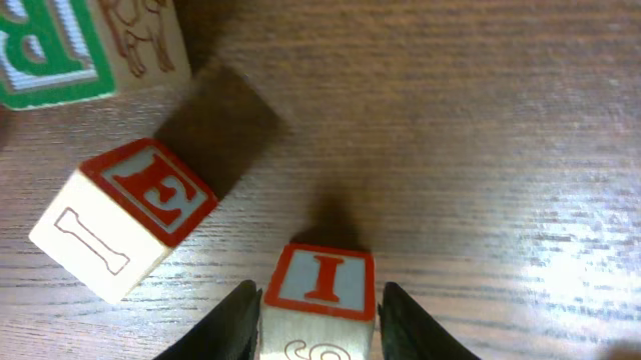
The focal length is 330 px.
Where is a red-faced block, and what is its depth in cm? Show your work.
Pixel: (132, 203)
Endpoints: (75, 172), (165, 256)
Span in pixels = sqrt((165 - 75)^2 + (256 - 172)^2) = 123 px
Real span: about 2.9 cm
Distance from the camera = focal length * real span / span in pixels = 330 * 2.9 / 123 = 7.8 cm
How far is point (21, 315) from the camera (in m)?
0.147
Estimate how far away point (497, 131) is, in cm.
8.7
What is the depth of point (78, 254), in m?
0.085
